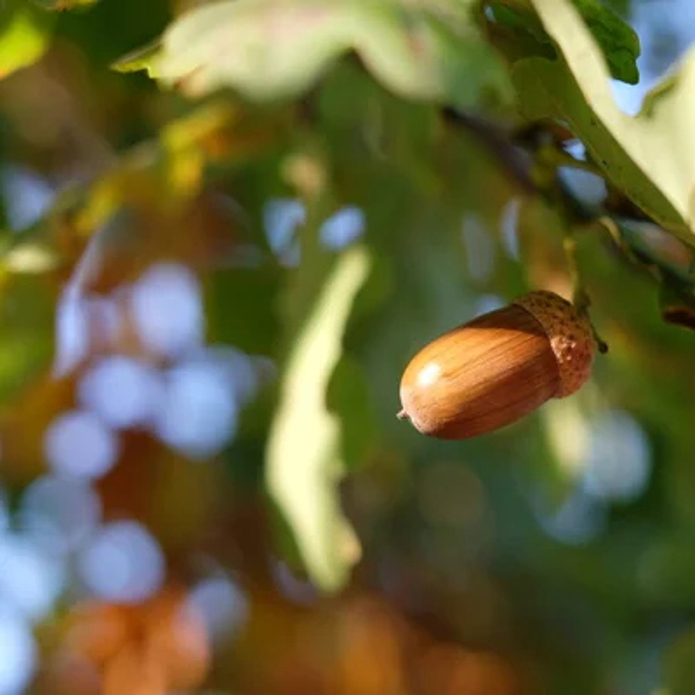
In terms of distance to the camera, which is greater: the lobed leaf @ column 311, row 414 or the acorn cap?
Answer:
the lobed leaf
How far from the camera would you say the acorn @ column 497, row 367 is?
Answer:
26.8 centimeters
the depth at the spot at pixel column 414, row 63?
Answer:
23.5 centimeters
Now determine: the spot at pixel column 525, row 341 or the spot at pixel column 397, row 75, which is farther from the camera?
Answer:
the spot at pixel column 525, row 341
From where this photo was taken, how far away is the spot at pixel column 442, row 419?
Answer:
26.9 centimeters
